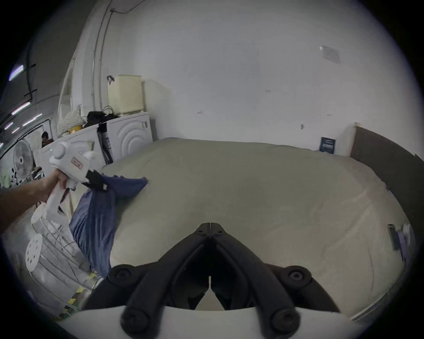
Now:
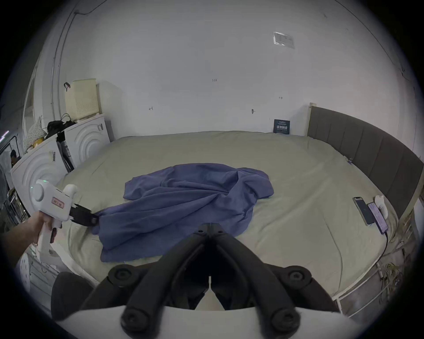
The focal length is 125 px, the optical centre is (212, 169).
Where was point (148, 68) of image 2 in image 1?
[198, 72]
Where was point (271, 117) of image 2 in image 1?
[318, 134]
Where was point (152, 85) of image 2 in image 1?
[202, 90]
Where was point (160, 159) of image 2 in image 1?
[216, 168]
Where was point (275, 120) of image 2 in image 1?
[322, 138]
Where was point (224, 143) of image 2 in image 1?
[278, 158]
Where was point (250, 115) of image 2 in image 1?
[298, 131]
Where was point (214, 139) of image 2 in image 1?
[267, 153]
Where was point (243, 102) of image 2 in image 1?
[293, 117]
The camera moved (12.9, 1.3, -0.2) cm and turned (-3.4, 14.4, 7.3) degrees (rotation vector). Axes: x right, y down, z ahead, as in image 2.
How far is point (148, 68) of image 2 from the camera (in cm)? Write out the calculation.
Match in image 1: (198, 72)
Lens distortion: too large to triangulate
Depth ≈ 85.1 cm
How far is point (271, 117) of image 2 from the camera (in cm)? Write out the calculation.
Match in image 1: (318, 134)
Lens distortion: too large to triangulate
Depth ≈ 103.3 cm
